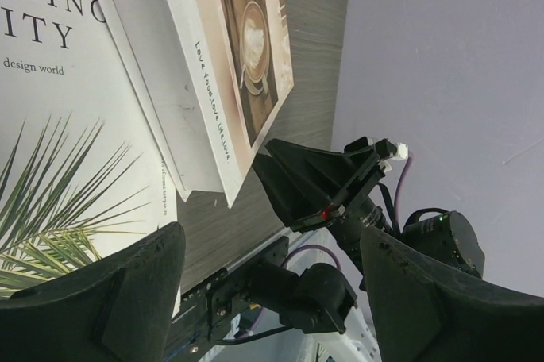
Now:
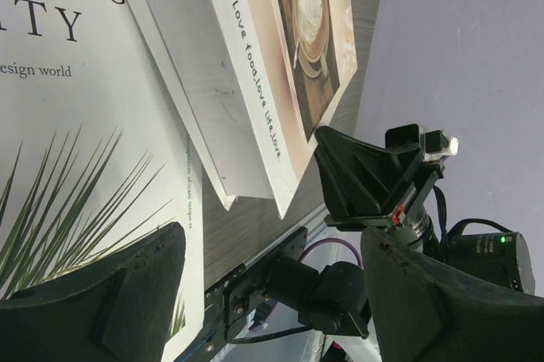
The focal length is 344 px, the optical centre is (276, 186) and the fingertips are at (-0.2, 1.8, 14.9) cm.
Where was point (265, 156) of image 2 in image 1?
[217, 159]
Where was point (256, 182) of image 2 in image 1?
[209, 179]
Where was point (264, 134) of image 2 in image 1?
[217, 141]
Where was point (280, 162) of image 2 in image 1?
[229, 163]
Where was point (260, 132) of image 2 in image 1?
[214, 140]
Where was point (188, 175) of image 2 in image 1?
[162, 167]
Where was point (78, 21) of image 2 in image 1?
[69, 34]
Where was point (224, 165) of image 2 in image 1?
[183, 165]
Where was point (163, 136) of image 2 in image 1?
[140, 129]
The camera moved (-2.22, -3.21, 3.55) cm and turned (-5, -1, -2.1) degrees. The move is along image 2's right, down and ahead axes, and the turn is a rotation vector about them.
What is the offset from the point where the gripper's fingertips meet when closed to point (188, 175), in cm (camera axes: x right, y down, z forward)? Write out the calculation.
In image 1: (162, 167)
Lens distortion: small
Without the rotation = (162, 167) rotated by (5, 1, 2.1) degrees = (169, 133)
Disparity in y = 133 - 175 = -42 px
Pixels from centre = 133 - 186 = -53 px
Depth = (focal length × move down - pixels from centre × move ahead) / disparity = (344 × (-3.21) - (-53) × 3.55) / (-42) = (-1104.24 - (-188.15)) / (-42) = -916.09 / (-42) = 21.8 cm
Right of the camera = (x - centre x) × depth / focal length = (188 - 276) × 21.8 / 344 = -5.6 cm
Down from the camera = (y - centre y) × depth / focal length = (175 - 186) × 21.8 / 344 = -0.7 cm
Offset = (right, down, depth) - fingertips = (-5.6, -0.7, 21.8) - (-0.2, 1.8, 14.9) = (-5.4, -2.5, 6.9) cm
Between the fingers? no
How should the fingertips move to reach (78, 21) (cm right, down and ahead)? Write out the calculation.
In image 1: (69, 34)
Lens distortion: small
Without the rotation = (69, 34) rotated by (5, 1, 2.1) degrees = (74, -9)
Disparity in y = -9 - 21 = -30 px
Pixels from centre = -9 - 186 = -195 px
Depth = (focal length × move down - pixels from centre × move ahead) / disparity = (344 × (-3.21) - (-195) × 3.55) / (-30) = (-1104.24 - (-692.25)) / (-30) = -411.99 / (-30) = 13.7 cm
Right of the camera ≈ -8.1 cm
Down from the camera ≈ -6.6 cm
Offset = (right, down, depth) - fingertips = (-8.1, -6.6, 13.7) - (-0.2, 1.8, 14.9) = (-7.9, -8.4, -1.2) cm
Between the fingers? no
